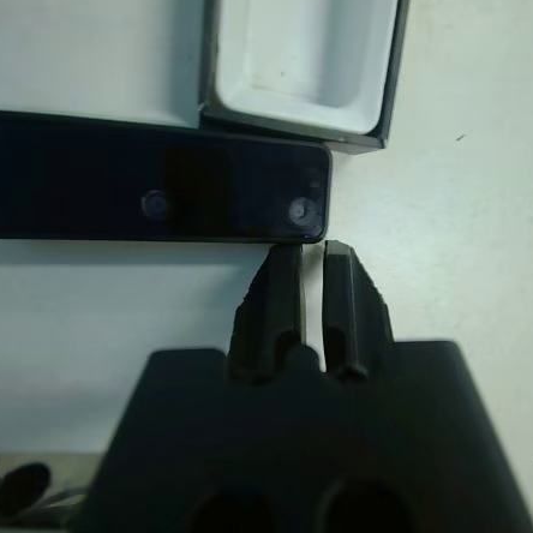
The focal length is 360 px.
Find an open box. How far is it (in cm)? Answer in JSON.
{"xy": [303, 41], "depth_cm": 9.4}
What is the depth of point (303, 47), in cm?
9.4
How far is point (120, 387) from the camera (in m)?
0.104
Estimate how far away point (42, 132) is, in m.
0.075
